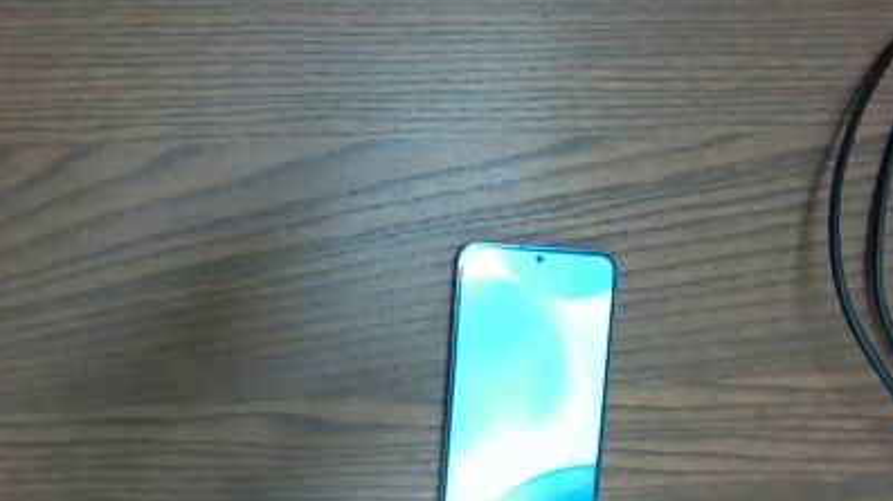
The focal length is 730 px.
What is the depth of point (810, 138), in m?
0.35
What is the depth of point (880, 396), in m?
0.37
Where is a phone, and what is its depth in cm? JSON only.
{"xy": [534, 313], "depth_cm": 34.0}
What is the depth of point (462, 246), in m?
0.34
